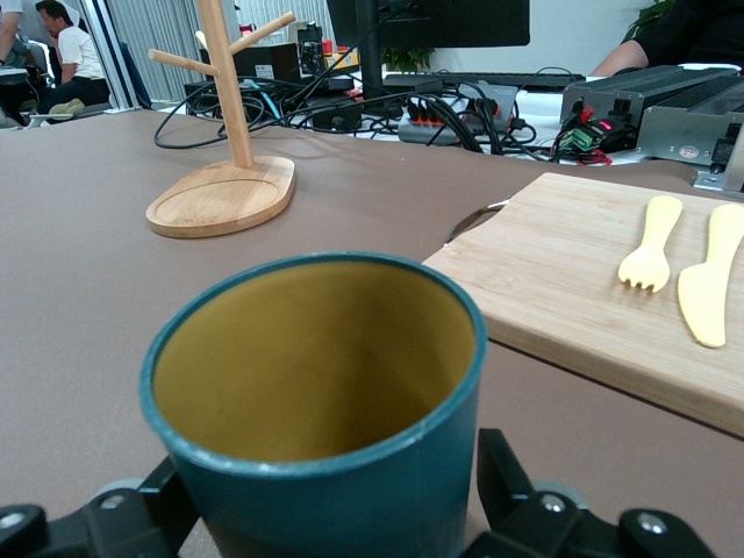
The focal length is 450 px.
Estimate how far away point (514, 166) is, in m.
0.50
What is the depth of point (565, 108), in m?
0.66
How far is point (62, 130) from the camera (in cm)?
88.6
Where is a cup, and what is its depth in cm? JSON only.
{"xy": [308, 392], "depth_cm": 16.8}
